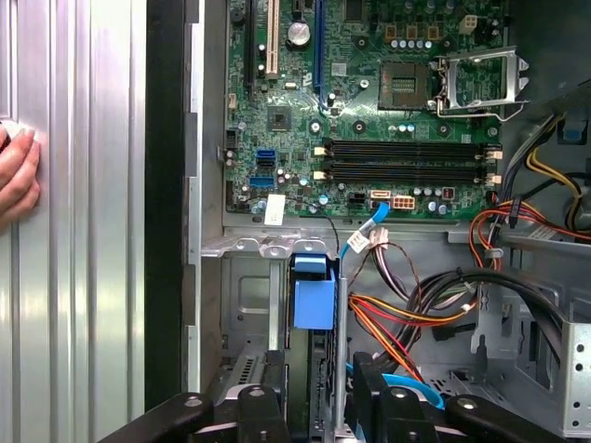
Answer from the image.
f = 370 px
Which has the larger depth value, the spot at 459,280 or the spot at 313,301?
the spot at 459,280
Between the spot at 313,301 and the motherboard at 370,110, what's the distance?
202mm
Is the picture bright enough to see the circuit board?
Yes, it's well lit
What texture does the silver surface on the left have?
Long parallel ridges
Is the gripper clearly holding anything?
Not that can be clearly seen
